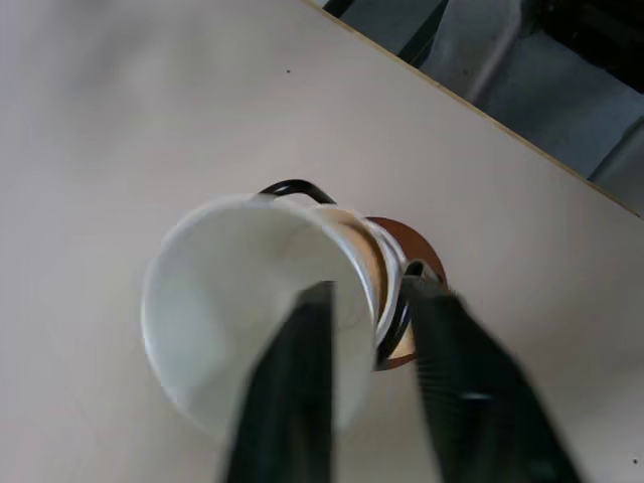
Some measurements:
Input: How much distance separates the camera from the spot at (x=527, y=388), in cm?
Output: 6.6 centimetres.
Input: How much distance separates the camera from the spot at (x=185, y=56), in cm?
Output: 32.8 centimetres.
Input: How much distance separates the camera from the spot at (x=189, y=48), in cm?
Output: 32.8 centimetres.
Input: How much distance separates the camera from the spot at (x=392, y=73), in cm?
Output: 27.9 centimetres.
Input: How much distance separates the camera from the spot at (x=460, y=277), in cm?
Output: 24.7 centimetres.
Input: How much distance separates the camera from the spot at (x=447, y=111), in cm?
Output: 26.6 centimetres.
